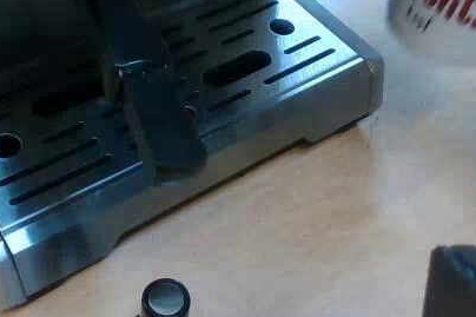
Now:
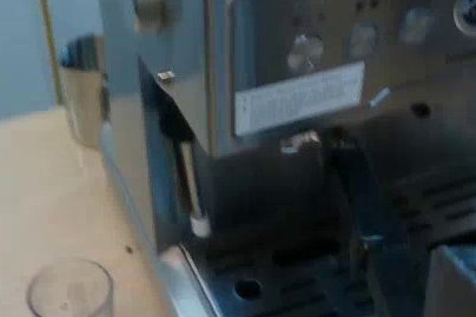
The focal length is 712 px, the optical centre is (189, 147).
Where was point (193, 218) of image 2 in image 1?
out of view
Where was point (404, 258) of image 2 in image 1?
[167, 86]
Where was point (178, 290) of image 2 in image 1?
out of view
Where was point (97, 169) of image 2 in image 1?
out of view
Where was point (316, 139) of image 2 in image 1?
out of view
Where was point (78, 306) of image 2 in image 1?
out of view
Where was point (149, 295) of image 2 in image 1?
out of view
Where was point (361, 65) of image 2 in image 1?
out of view
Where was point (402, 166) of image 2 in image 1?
out of view
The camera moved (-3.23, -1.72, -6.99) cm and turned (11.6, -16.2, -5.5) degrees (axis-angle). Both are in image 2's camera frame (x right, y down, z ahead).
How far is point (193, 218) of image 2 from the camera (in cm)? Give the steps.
Same point in image 1: out of view, so can't triangulate
Depth: about 50.2 cm
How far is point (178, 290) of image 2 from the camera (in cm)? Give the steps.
Same point in image 1: out of view, so can't triangulate
Depth: about 50.6 cm
